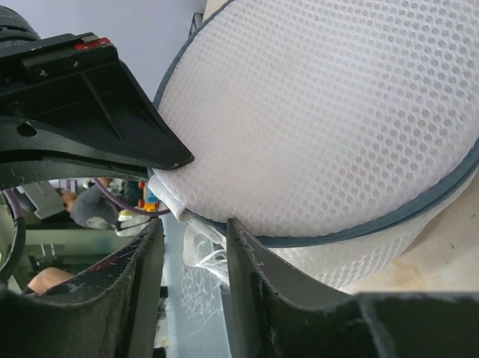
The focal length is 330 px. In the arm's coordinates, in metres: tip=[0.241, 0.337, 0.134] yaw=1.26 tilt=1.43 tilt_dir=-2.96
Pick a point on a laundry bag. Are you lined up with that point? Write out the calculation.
Laundry bag: pixel (330, 100)
Where the gripper would land, going straight down: (212, 224)
Gap right in the image ~ 0.033 m
Gap up in the image ~ 0.053 m
Image right, in the arm's axes = (cos(yaw), sin(yaw)) = (cos(1.26), sin(1.26)) = (0.306, 0.952)
Image up, in the arm's axes = (-sin(yaw), cos(yaw)) = (-0.952, 0.306)
Move = gap right * image right + gap up * image up = 0.033 * (0.306, 0.952) + 0.053 * (-0.952, 0.306) = (-0.040, 0.048) m
Goal = tip + move = (0.241, 0.337) + (-0.040, 0.048) = (0.201, 0.385) m
Length of the move = sqrt((-0.040)**2 + 0.048**2) = 0.062 m
Lined up (within 0.02 m)? 0.062 >= 0.02, so no
